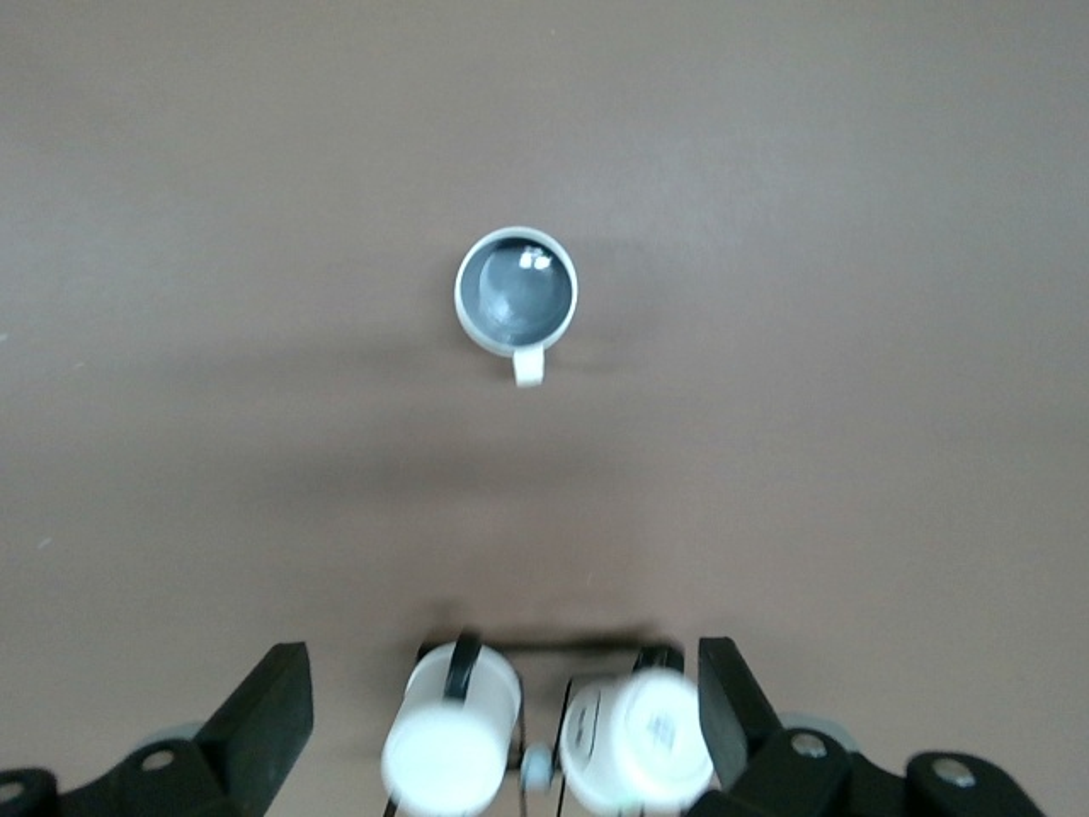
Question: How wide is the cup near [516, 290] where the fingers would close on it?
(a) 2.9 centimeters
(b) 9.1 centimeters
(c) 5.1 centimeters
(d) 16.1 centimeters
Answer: b

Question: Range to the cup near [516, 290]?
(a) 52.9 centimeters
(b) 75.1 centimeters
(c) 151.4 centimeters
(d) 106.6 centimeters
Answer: a

